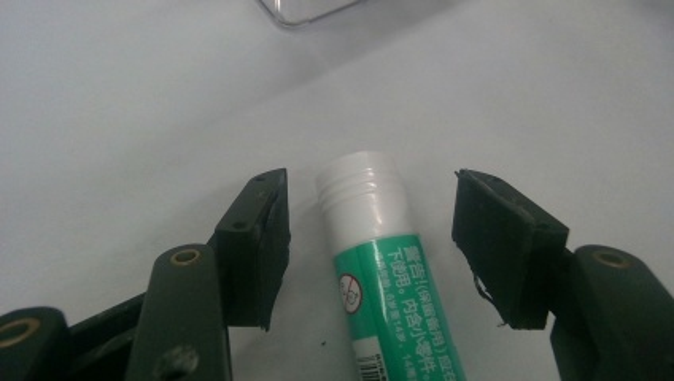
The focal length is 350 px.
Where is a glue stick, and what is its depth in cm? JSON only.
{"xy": [402, 346], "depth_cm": 7.9}
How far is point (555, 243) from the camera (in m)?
0.066
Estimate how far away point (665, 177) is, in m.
0.134
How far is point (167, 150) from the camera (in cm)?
12.1
